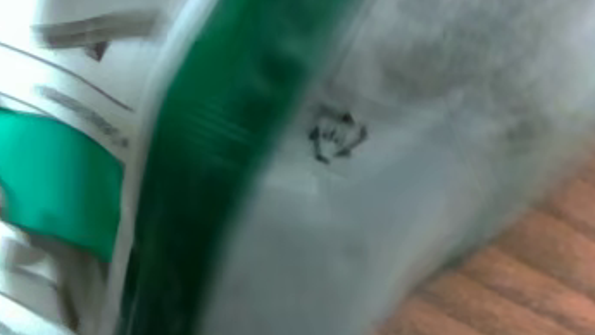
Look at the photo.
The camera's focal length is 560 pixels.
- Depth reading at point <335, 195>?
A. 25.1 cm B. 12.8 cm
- B. 12.8 cm
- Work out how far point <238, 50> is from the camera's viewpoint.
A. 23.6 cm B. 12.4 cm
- B. 12.4 cm
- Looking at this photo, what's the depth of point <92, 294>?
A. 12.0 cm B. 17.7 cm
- A. 12.0 cm
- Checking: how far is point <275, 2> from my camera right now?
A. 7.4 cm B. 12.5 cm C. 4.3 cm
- B. 12.5 cm
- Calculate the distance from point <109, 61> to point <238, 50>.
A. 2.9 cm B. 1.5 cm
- A. 2.9 cm
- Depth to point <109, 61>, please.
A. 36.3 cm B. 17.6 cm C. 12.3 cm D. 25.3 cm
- C. 12.3 cm
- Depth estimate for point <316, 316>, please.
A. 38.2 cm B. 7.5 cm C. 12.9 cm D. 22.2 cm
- C. 12.9 cm
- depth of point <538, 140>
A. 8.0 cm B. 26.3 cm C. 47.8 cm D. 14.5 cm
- D. 14.5 cm
